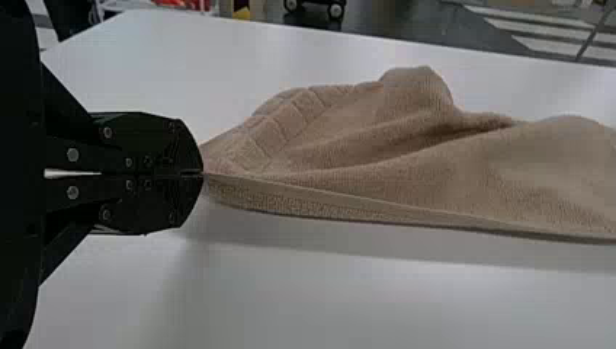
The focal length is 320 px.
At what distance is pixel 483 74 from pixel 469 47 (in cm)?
368.3

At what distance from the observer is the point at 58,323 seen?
15.2 cm

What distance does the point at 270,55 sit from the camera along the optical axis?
1.469ft

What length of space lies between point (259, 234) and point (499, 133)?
0.22m

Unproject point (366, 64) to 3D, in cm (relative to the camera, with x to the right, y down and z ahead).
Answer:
(8.6, -16.0, 46.2)

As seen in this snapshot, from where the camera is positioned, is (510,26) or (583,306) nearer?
(583,306)

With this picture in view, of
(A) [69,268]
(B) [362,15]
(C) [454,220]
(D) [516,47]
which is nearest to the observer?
(A) [69,268]

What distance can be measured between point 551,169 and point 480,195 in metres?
0.08

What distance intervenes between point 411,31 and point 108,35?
403.6 cm

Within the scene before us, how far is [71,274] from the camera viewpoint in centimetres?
17.1

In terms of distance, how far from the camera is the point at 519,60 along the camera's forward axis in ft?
1.84

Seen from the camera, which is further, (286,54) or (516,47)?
(516,47)

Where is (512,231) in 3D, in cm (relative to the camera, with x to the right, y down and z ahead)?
(15.1, 4.3, 23.1)

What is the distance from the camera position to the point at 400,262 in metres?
0.20

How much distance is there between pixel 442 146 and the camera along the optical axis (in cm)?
25.1

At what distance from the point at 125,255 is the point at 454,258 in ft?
0.67

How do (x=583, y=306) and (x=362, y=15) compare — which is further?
(x=362, y=15)

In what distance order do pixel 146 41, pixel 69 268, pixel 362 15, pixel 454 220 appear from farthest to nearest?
pixel 362 15 > pixel 146 41 > pixel 454 220 > pixel 69 268

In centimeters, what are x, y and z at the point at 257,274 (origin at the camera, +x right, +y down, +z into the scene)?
(-2.9, 5.9, 18.4)

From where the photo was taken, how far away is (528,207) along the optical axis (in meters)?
0.24

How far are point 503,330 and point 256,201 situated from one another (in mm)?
165

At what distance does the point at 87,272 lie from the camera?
173mm

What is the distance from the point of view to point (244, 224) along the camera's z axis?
21.0 centimetres
